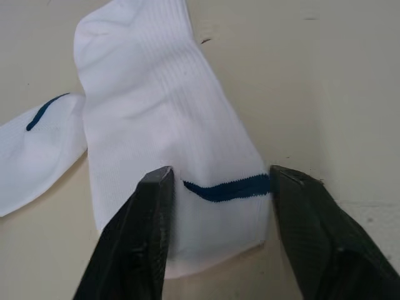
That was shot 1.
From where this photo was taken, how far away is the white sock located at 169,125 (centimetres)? 11.0
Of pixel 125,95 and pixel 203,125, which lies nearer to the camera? pixel 203,125
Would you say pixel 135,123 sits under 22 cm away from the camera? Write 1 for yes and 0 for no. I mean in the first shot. 1
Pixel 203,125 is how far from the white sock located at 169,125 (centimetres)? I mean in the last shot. 1.5
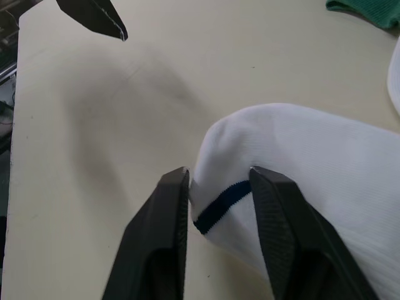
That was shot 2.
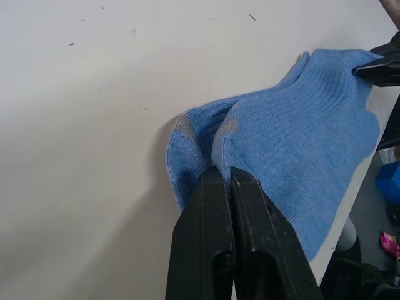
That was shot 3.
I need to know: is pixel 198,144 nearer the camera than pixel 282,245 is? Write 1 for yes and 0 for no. 0
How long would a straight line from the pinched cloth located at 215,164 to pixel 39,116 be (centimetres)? 6.7
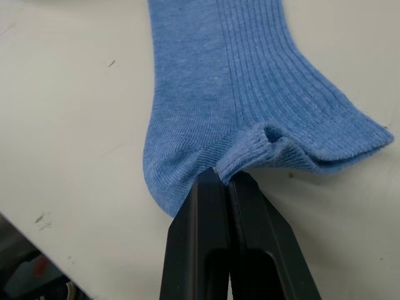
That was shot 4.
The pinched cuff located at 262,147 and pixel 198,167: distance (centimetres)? 3.4
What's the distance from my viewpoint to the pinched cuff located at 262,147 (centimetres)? 7.8
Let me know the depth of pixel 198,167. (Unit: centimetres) 10.4
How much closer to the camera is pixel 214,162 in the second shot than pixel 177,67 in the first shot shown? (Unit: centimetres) 2.8
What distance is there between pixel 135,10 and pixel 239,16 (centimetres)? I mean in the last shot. 7.0
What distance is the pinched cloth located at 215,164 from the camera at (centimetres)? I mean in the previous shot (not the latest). 9.7
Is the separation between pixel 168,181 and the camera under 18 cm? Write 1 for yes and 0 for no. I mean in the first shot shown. 1
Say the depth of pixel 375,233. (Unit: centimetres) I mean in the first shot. 8.0
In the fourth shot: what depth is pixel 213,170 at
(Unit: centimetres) 9.1
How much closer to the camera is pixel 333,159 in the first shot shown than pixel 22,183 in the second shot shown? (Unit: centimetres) 9.1
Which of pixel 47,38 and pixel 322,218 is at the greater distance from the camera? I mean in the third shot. pixel 322,218
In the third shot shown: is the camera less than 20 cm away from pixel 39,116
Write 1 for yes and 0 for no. 1
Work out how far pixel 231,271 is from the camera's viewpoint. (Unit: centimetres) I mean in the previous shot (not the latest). 5.8
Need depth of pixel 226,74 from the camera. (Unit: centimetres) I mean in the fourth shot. 12.3
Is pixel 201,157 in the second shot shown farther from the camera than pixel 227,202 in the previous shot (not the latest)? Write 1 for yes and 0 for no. 1
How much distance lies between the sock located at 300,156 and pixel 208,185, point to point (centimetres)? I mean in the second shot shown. 4.2
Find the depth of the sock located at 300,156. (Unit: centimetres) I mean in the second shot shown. 10.5
